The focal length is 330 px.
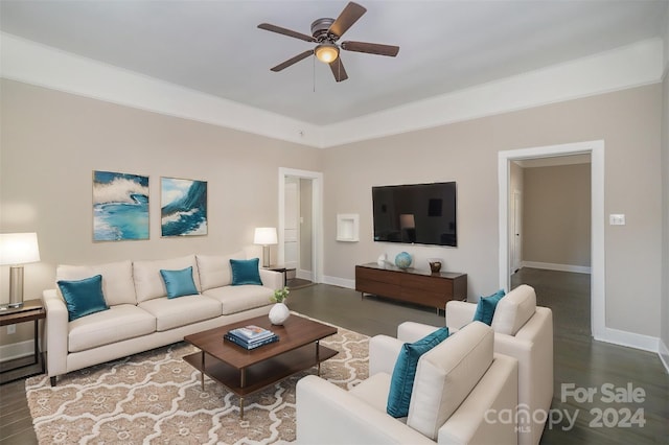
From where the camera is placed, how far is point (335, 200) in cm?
652

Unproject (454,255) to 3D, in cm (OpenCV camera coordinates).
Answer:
(182, 50, 495)

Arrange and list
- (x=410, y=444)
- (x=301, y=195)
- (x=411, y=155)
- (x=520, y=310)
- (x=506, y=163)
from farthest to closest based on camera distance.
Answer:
(x=301, y=195), (x=411, y=155), (x=506, y=163), (x=520, y=310), (x=410, y=444)

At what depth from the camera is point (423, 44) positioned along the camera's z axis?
3434 millimetres

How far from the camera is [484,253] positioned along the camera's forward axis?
15.2ft

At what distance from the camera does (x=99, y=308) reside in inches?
128

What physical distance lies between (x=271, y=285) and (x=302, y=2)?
3.33m

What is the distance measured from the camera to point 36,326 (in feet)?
9.80

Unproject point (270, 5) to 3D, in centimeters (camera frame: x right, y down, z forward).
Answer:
(-55, -187, 280)

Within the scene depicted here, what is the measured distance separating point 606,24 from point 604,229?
2.11 m

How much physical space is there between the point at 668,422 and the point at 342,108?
16.8 ft

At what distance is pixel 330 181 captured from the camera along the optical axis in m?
6.57

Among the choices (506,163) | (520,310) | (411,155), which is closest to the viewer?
(520,310)

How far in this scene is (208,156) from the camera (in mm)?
4898

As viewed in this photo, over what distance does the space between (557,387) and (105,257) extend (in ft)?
16.0

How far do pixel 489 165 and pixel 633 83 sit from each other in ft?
5.43

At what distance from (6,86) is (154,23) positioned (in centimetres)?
170

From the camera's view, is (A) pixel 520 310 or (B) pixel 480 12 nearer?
(A) pixel 520 310

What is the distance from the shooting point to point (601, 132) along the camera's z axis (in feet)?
12.3

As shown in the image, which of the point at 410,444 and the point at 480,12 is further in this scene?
the point at 480,12

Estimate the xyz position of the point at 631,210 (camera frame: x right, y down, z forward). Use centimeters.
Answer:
(326, -13, 356)

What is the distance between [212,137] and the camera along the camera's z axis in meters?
4.95

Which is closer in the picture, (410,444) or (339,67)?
(410,444)
